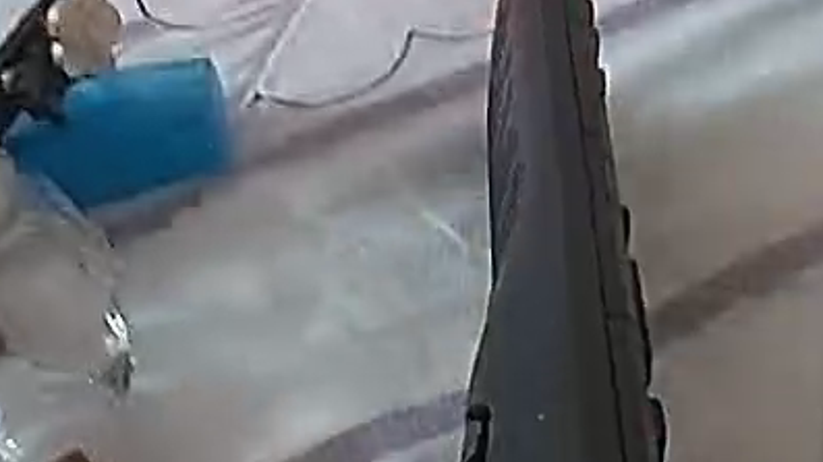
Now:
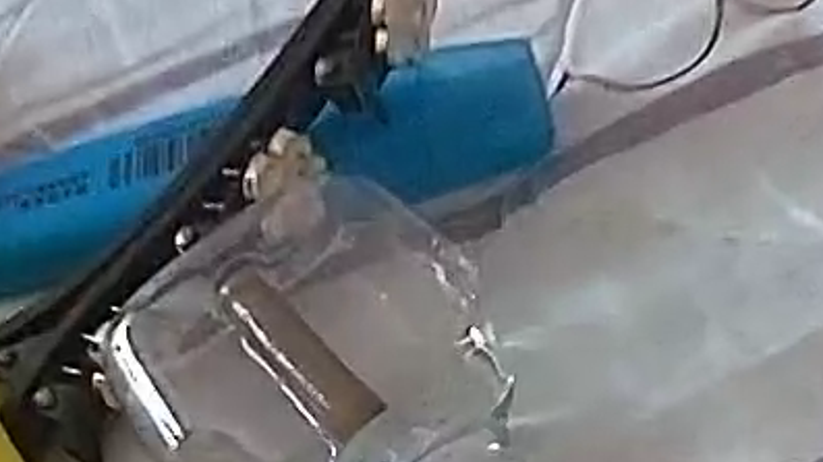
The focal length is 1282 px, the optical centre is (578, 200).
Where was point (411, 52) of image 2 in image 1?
[90, 66]
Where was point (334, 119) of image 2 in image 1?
[28, 127]
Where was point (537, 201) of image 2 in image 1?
[203, 204]
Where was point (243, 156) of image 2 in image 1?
out of view
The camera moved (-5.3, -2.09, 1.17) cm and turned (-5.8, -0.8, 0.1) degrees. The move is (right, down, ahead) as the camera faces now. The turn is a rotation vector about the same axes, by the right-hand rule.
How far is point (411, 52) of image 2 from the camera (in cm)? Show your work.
In image 1: (90, 66)
Lens distortion: too large to triangulate
Depth ~ 19.2 cm
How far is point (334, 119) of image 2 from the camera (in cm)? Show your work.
In image 1: (28, 127)
Lens distortion: too large to triangulate
Depth ~ 18.3 cm
